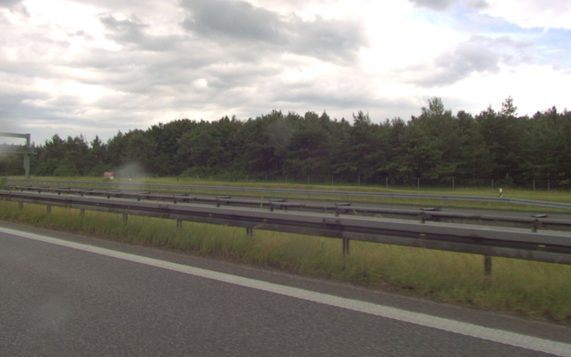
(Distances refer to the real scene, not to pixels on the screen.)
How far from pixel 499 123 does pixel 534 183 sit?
732cm

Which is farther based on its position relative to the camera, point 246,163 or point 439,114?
point 246,163

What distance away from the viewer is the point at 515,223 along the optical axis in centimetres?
900

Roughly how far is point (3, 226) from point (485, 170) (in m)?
47.5

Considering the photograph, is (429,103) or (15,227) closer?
(15,227)

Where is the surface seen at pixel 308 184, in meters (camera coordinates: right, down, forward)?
(2.80, 0.70, 59.01)

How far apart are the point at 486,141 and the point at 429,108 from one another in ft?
53.4

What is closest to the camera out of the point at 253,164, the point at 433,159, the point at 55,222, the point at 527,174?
the point at 55,222

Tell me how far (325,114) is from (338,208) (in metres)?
66.9

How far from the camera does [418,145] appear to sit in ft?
174

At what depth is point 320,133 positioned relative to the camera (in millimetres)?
60495

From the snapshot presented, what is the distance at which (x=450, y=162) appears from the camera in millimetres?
54906

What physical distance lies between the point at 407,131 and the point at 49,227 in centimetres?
4909

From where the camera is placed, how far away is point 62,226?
36.6 ft

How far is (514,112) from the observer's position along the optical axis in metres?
53.1

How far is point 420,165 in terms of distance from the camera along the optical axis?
5226 cm

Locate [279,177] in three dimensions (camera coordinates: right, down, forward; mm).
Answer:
(-880, -187, 66365)

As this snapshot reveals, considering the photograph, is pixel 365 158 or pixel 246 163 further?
pixel 246 163

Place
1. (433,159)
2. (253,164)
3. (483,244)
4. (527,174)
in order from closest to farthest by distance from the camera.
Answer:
(483,244) < (433,159) < (527,174) < (253,164)

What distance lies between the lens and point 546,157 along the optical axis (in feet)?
157

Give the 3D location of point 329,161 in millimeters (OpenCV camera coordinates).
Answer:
(5551, -2146, 60695)

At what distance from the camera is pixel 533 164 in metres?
47.0

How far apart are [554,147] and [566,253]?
157 ft
